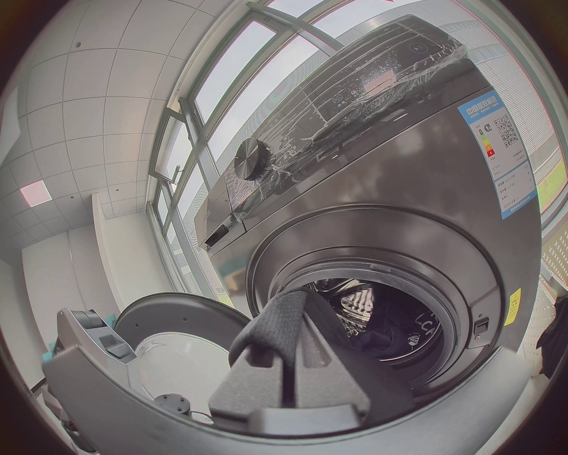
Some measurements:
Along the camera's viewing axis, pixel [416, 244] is 5.0 in out.
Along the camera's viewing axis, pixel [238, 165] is 8.2 in out.
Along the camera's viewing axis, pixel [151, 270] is 104.5 in out.
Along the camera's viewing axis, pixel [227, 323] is 10.9 in out.
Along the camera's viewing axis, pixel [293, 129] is 6.2 in out.
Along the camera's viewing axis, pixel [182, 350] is 9.0 in out.
